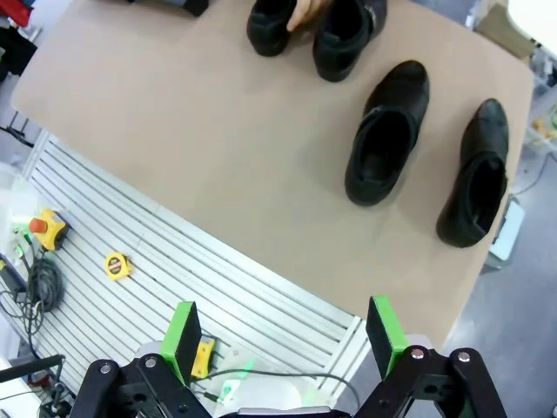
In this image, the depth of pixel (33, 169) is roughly 74.3 cm.
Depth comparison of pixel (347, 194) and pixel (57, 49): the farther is pixel (57, 49).
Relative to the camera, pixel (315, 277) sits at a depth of 46.7 cm.
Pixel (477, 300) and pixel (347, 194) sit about 121.8 cm from each other.
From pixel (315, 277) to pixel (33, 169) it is 86.9 cm.
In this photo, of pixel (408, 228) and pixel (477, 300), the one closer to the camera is pixel (408, 228).
